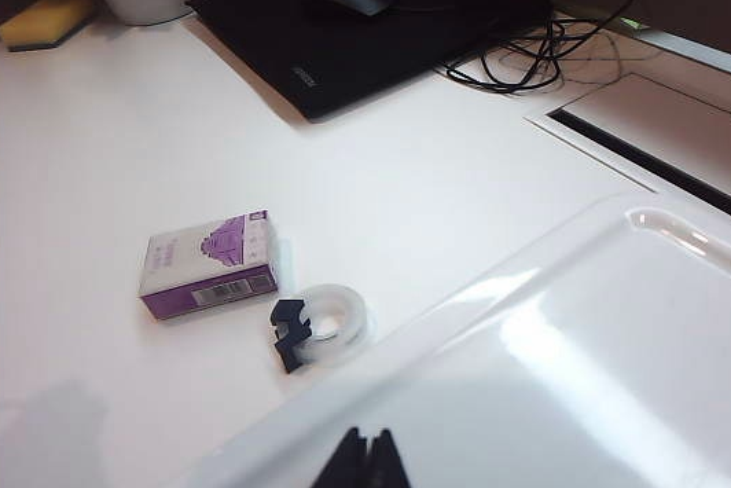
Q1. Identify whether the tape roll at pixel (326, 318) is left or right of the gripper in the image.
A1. Left for the tape roll at pixel (326, 318).

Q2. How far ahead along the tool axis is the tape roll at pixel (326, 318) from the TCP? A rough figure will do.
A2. Estimated 19 cm.

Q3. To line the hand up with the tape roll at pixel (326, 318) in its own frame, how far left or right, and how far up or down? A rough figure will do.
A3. Go 5 cm to the left and 14 cm down.

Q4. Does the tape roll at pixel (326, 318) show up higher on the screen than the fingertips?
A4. Yes.

